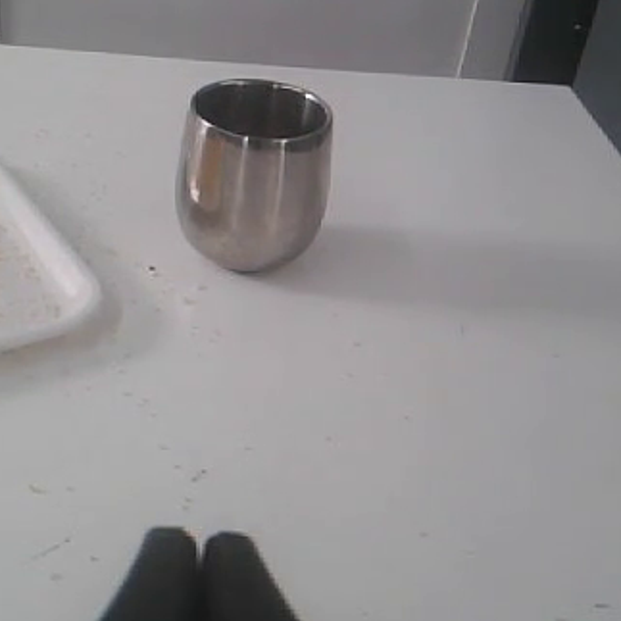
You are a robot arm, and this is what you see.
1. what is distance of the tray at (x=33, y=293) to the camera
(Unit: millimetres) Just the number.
447
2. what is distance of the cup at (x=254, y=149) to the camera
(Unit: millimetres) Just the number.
419
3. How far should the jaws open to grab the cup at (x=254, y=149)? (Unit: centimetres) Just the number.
7.0
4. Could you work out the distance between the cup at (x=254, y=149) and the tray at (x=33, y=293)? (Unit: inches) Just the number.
4.9
